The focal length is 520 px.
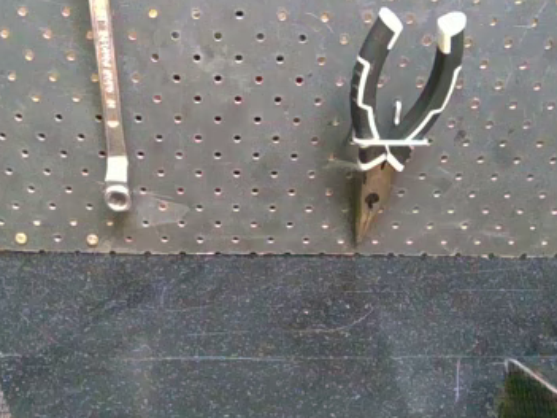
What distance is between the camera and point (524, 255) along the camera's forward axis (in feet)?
1.321

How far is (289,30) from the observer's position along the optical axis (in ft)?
1.026

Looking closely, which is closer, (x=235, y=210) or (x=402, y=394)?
(x=402, y=394)

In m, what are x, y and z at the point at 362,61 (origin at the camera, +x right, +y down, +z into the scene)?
(0.045, -0.081, 0.285)

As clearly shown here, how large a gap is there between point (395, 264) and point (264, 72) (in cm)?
17.0

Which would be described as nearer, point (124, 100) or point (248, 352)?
point (248, 352)

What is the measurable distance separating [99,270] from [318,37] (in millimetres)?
215

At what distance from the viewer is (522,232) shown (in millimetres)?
394

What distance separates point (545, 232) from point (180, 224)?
270mm

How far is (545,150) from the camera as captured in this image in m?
0.365

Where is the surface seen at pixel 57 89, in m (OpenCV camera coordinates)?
(-0.140, -0.076, 0.315)

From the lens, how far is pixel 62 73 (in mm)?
311

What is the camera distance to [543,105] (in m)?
0.350

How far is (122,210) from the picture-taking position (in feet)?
1.180

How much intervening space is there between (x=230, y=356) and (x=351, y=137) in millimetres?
161

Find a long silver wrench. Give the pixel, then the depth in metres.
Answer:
[107, 61], 0.300 metres

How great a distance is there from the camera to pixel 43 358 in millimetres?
285

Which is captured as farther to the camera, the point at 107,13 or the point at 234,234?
the point at 234,234
